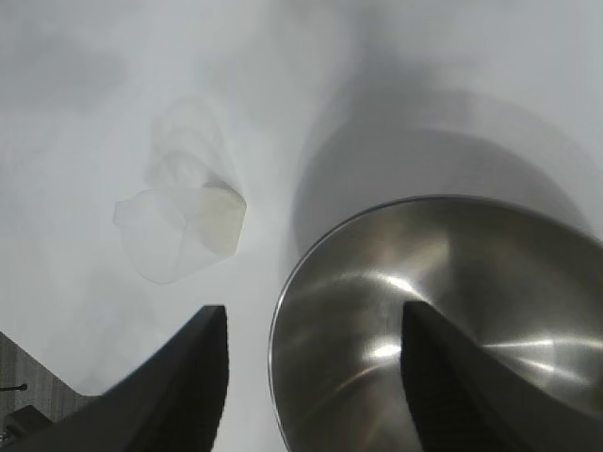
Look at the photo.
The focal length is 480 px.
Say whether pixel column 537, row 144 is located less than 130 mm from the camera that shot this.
No.
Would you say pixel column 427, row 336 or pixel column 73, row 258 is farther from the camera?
Pixel column 73, row 258.
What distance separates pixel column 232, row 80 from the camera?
About 387 mm.
